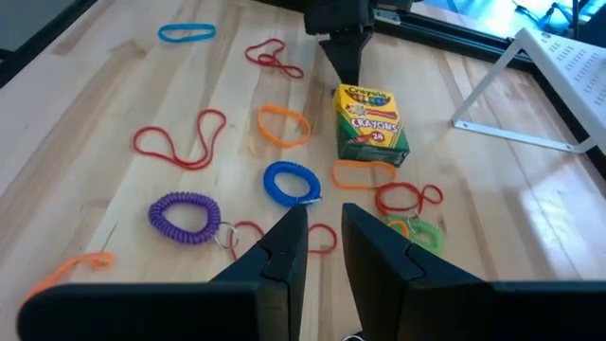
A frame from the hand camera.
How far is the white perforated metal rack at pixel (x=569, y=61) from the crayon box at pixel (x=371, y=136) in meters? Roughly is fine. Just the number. 0.20
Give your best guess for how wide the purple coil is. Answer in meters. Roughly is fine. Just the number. 0.05
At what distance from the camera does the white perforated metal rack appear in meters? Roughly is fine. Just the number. 0.29
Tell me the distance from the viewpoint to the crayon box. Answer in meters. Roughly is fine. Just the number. 0.32
